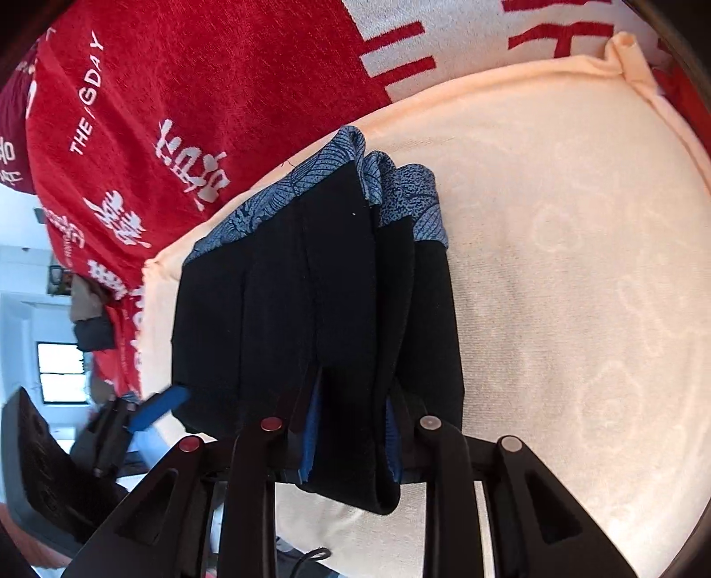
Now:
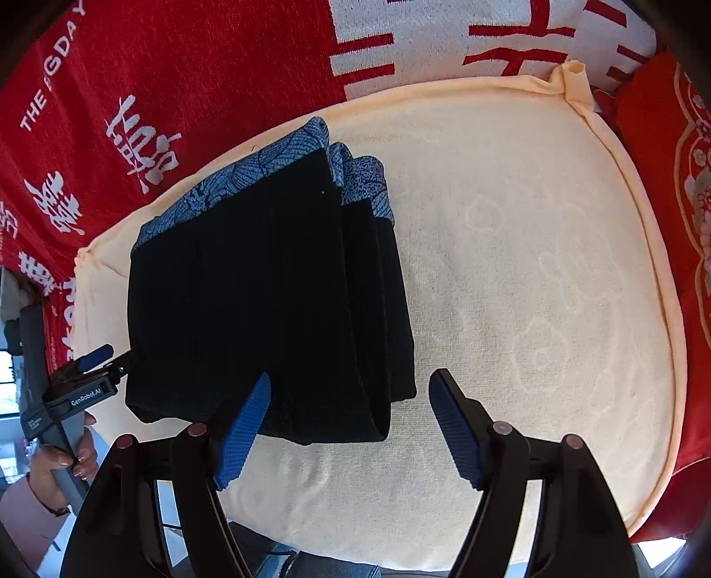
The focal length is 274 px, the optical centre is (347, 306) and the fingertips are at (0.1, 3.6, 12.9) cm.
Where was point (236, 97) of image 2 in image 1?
[272, 111]
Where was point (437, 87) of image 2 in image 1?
[489, 78]
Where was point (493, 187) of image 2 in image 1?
[562, 195]
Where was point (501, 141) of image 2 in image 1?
[568, 136]
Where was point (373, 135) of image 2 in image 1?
[425, 140]
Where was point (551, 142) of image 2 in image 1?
[622, 134]
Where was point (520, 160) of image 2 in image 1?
[591, 159]
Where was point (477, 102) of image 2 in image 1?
[536, 91]
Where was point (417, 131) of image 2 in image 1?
[473, 132]
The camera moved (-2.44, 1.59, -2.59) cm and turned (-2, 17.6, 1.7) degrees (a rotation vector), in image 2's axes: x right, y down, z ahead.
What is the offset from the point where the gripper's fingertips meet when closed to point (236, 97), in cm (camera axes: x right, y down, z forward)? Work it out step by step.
Match in image 1: (272, 111)
Lens distortion: too large to triangulate
Depth by eye ≈ 18.8 cm
Right of the camera ≈ -10.6 cm
Down from the camera ≈ -19.9 cm
Offset = (right, down, depth) - fingertips = (-10.6, -19.9, 18.8) - (0.1, 3.6, 12.9) = (-10.7, -23.5, 5.9) cm
If I closed now, would that point be between the fingertips? no
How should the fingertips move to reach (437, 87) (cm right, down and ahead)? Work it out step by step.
Match in image 1: (489, 78)
Lens distortion: too large to triangulate
Depth by eye ≈ 18.5 cm
Right of the camera ≈ 8.4 cm
Down from the camera ≈ -20.5 cm
Offset = (right, down, depth) - fingertips = (8.4, -20.5, 18.5) - (0.1, 3.6, 12.9) = (8.3, -24.1, 5.6) cm
If I closed now, would that point be between the fingertips? no
